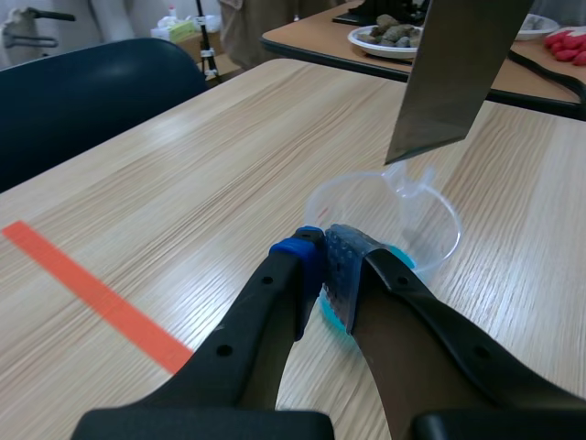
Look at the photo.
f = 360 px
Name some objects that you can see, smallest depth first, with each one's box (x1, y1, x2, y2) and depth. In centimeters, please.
- gray metal blade: [385, 0, 533, 163]; 11.8 cm
- clear plastic cup: [305, 162, 461, 283]; 25.4 cm
- red tape strip: [2, 221, 193, 374]; 26.7 cm
- dark blue chair: [0, 38, 207, 192]; 47.2 cm
- white plate: [348, 26, 418, 59]; 62.8 cm
- white plate: [515, 14, 559, 40]; 73.8 cm
- black tripod: [196, 0, 222, 82]; 177.8 cm
- cardboard box: [176, 32, 224, 62]; 193.7 cm

